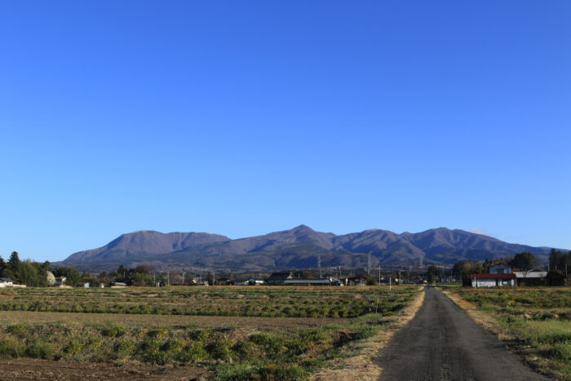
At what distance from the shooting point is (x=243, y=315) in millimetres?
51969

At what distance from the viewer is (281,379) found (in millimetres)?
15844

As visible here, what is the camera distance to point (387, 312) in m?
49.1

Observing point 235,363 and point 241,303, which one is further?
point 241,303

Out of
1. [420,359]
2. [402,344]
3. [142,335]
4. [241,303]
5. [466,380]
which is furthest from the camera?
[241,303]

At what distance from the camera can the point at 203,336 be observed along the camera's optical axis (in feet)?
89.2

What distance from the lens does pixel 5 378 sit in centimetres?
1972

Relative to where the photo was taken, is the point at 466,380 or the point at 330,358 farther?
the point at 330,358

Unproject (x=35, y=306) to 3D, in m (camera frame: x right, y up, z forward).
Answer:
(-33.00, -15.29, 63.78)

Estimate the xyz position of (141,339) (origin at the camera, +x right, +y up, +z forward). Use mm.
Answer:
(-8179, -8480, 27453)

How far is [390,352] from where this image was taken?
70.9ft

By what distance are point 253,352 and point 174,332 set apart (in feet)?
20.7

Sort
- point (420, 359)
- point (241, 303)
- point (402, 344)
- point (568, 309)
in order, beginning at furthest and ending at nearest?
point (241, 303) > point (568, 309) > point (402, 344) > point (420, 359)

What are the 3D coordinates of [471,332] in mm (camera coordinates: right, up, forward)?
(11214, -8577, 29203)

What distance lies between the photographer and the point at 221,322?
42312mm

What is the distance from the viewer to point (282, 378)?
52.3ft

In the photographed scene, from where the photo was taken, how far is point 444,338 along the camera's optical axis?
1028 inches

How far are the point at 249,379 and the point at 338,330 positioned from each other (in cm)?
1435

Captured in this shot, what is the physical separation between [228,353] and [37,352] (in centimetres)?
1065

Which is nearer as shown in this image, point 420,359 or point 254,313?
point 420,359

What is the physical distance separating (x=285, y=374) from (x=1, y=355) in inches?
736

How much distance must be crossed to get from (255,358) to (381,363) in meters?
7.17

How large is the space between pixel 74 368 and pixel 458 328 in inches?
904
